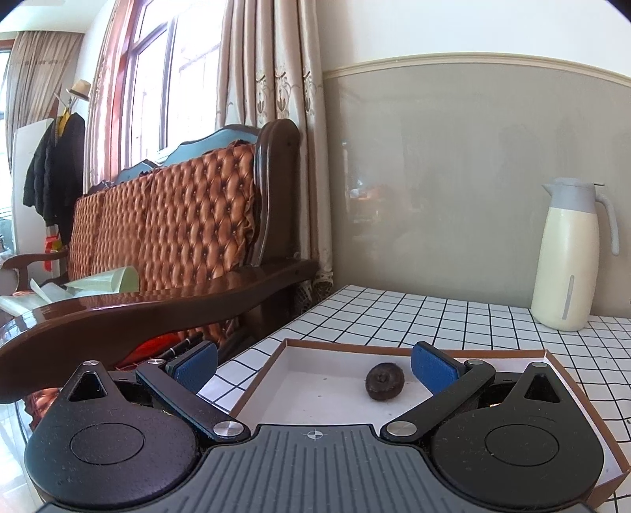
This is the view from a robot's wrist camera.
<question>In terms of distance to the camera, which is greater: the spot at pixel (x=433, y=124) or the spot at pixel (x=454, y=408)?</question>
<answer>The spot at pixel (x=433, y=124)</answer>
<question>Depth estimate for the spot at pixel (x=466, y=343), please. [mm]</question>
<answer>Around 402 mm</answer>
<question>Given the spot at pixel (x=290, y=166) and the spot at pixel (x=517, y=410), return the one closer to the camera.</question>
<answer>The spot at pixel (x=517, y=410)</answer>
